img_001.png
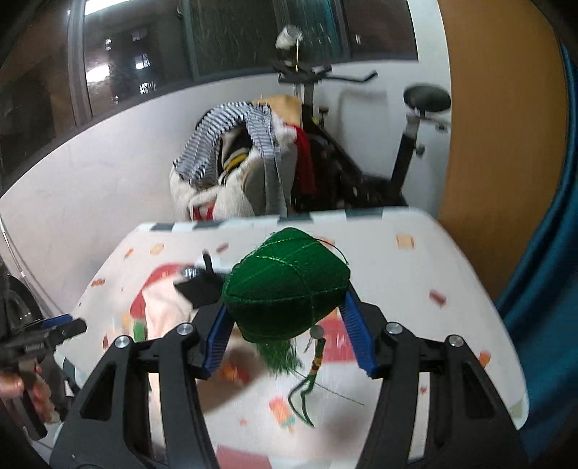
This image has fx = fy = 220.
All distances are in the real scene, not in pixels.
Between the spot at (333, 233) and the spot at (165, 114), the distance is 1064 mm.
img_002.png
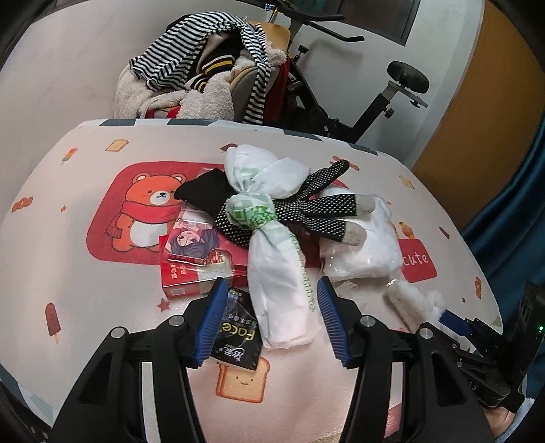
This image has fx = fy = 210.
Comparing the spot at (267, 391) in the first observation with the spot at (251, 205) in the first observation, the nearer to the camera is the spot at (267, 391) in the first observation.
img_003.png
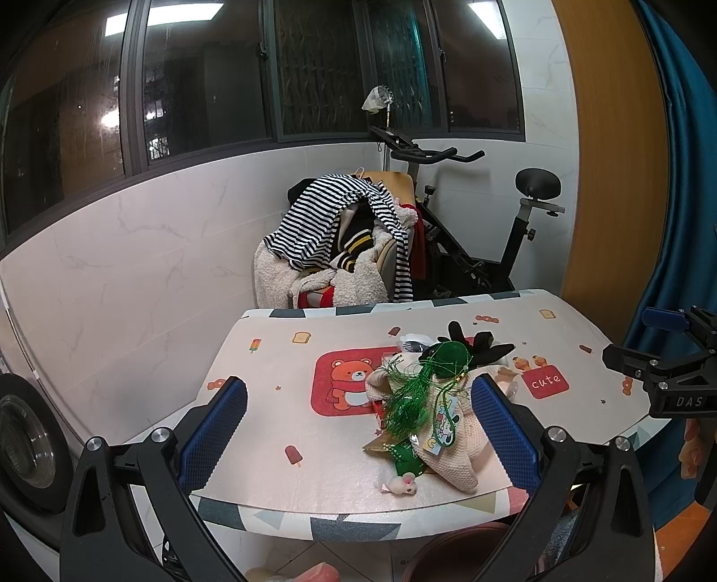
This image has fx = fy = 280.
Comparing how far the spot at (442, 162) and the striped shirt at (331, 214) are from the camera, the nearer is the striped shirt at (331, 214).
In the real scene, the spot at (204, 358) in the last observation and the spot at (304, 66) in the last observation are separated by 1746 mm, point to point.
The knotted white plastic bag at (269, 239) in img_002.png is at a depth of 158 mm.
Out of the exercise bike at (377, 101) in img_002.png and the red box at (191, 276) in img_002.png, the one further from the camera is the exercise bike.
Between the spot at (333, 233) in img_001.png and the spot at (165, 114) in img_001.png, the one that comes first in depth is the spot at (333, 233) in img_001.png.
